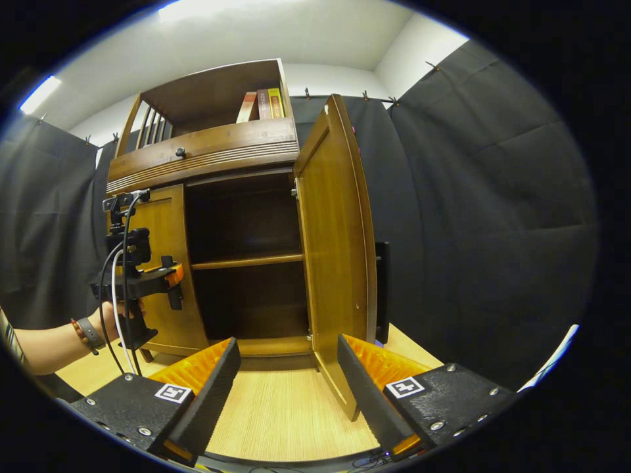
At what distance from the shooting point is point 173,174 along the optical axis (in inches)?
16.88

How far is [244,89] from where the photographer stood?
66.4 cm

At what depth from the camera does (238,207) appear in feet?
2.849

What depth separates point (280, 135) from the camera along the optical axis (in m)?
0.469

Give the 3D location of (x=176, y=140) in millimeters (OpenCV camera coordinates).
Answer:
(-371, -312, 434)

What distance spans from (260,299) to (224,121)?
1013 mm

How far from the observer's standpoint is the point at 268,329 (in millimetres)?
655

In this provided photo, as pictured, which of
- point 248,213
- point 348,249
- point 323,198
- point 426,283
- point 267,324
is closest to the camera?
point 348,249

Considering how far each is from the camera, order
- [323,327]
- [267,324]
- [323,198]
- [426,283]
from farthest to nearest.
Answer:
[426,283], [267,324], [323,327], [323,198]

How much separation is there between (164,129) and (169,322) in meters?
1.103

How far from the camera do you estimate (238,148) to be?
455mm

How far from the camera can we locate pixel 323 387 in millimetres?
416

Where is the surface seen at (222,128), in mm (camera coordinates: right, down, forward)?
(-233, -334, 454)

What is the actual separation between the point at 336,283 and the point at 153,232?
47.9 cm

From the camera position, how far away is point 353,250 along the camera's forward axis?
20.0cm

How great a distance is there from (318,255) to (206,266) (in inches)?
11.67

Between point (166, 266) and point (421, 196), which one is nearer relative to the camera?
point (166, 266)

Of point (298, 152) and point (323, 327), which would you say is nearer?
point (323, 327)

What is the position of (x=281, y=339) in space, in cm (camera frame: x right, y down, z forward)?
(-9.2, 36.0, 56.7)

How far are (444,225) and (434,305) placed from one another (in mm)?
495

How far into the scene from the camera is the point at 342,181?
204 mm

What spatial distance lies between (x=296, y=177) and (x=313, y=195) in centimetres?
12.8

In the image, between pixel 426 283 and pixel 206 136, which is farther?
pixel 426 283
